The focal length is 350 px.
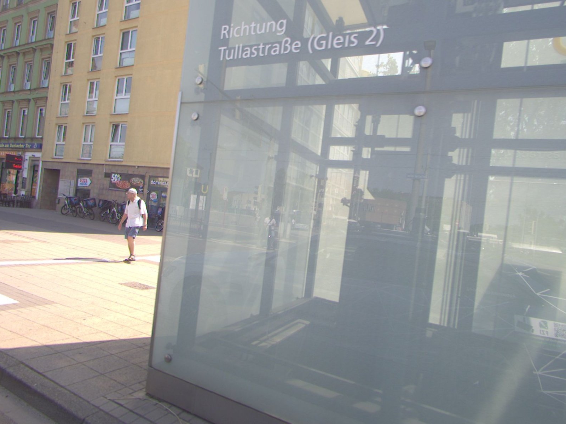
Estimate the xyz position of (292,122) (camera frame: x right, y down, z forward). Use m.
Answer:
(0.06, -0.53, 2.15)

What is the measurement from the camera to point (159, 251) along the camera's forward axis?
11.2 m

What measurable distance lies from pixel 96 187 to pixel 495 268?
23596 mm

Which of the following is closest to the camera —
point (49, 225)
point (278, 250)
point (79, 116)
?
point (278, 250)

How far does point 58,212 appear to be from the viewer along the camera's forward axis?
23180mm

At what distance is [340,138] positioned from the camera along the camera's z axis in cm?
203

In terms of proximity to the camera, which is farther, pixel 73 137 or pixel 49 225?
pixel 73 137

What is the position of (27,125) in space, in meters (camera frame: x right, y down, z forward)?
(-18.72, -6.06, 26.07)

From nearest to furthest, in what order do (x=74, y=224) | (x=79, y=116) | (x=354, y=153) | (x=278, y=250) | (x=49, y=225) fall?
(x=354, y=153) → (x=278, y=250) → (x=49, y=225) → (x=74, y=224) → (x=79, y=116)

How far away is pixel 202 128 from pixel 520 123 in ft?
6.15

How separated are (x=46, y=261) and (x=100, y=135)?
1636 cm

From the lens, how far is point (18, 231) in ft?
40.6

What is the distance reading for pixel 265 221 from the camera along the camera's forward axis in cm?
221

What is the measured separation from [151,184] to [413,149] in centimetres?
1938

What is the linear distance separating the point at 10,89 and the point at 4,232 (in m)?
22.6

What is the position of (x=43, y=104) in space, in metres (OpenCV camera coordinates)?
(-16.98, -7.35, 25.23)

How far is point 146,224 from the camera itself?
8968 millimetres

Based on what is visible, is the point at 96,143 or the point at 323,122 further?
the point at 96,143

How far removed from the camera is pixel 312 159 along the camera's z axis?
2122 mm

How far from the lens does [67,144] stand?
2324cm

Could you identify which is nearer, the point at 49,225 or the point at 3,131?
the point at 49,225

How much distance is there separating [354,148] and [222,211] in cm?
96

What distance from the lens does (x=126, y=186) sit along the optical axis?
2028 centimetres
